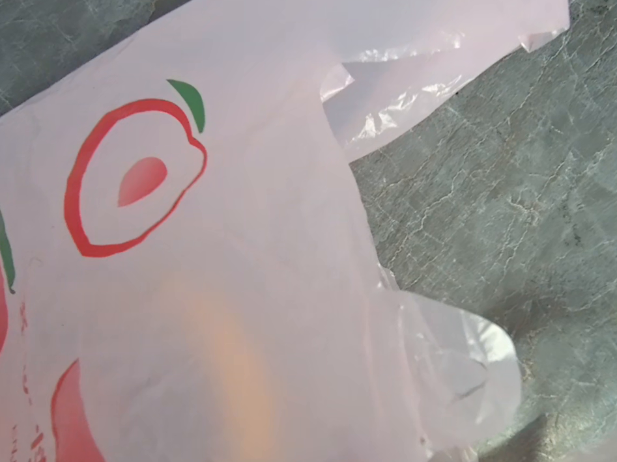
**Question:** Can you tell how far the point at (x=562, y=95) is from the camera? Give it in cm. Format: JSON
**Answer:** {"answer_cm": 27.7}

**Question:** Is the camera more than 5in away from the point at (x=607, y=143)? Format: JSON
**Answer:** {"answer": true}

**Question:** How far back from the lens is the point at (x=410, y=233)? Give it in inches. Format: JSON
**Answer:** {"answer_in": 10.5}

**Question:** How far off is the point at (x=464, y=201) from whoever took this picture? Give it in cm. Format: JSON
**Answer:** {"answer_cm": 26.8}

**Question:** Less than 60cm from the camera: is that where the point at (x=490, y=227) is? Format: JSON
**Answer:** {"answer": true}

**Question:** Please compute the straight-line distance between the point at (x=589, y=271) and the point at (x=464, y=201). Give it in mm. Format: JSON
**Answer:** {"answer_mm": 89}

